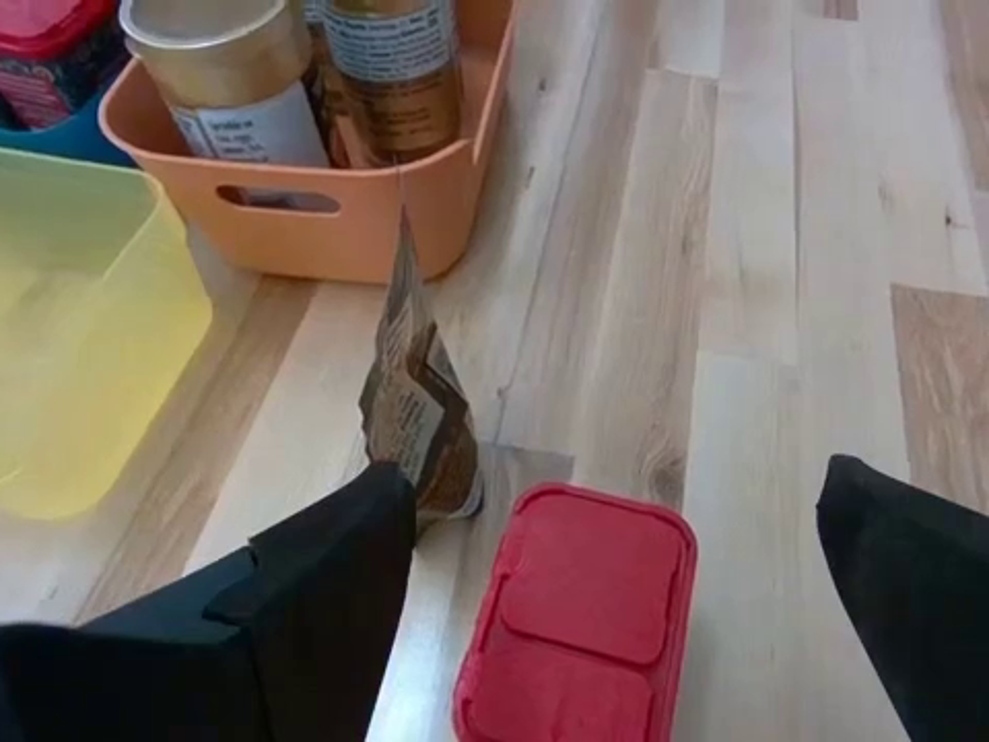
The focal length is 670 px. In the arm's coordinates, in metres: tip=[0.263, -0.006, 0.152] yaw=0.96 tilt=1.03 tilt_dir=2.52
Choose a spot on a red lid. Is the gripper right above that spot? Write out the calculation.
Red lid: at (577, 646)
Spot straight below the gripper: (593, 616)
Offset right in the picture ≈ -0.004 m
Offset up in the picture ≈ -0.006 m
Picture right, in the arm's axes = (cos(yaw), sin(yaw)) = (cos(0.96), sin(0.96)) = (0.574, 0.819)
Picture up, in the arm's axes = (-sin(yaw), cos(yaw)) = (-0.819, 0.574)
Move = offset right · picture right + offset up · picture up = -0.004 · (0.574, 0.819) + (-0.006) · (-0.819, 0.574) = (0.003, -0.007) m
New position = tip + move = (0.263, -0.006) + (0.003, -0.007) = (0.266, -0.013) m
Distance to move = √(0.003² + (-0.007)²) = 0.008 m
Lined up (within 0.02 m)? 0.008 < 0.02, so yes
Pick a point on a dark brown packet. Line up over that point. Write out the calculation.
Dark brown packet: at (417, 423)
Spot straight below the gripper: (593, 616)
Offset right in the picture ≈ -0.052 m
Offset up in the picture ≈ 0.066 m
Picture right, in the arm's axes = (cos(yaw), sin(yaw)) = (cos(0.96), sin(0.96)) = (0.574, 0.819)
Picture up, in the arm's axes = (-sin(yaw), cos(yaw)) = (-0.819, 0.574)
Move = offset right · picture right + offset up · picture up = -0.052 · (0.574, 0.819) + 0.066 · (-0.819, 0.574) = (-0.084, -0.005) m
New position = tip + move = (0.263, -0.006) + (-0.084, -0.005) = (0.179, -0.011) m
Distance to move = √((-0.084)² + (-0.005)²) = 0.084 m
Lined up already (within 0.02 m)? 0.084 ≥ 0.02, so no
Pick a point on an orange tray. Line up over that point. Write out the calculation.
Orange tray: at (334, 246)
Spot straight below the gripper: (593, 616)
Offset right in the picture ≈ -0.103 m
Offset up in the picture ≈ 0.166 m
Picture right, in the arm's axes = (cos(yaw), sin(yaw)) = (cos(0.96), sin(0.96)) = (0.574, 0.819)
Picture up, in the arm's axes = (-sin(yaw), cos(yaw)) = (-0.819, 0.574)
Move = offset right · picture right + offset up · picture up = -0.103 · (0.574, 0.819) + 0.166 · (-0.819, 0.574) = (-0.195, 0.011) m
New position = tip + move = (0.263, -0.006) + (-0.195, 0.011) = (0.068, 0.005) m
Distance to move = √((-0.195)² + 0.011²) = 0.195 m
Lined up already (within 0.02 m)? 0.195 ≥ 0.02, so no
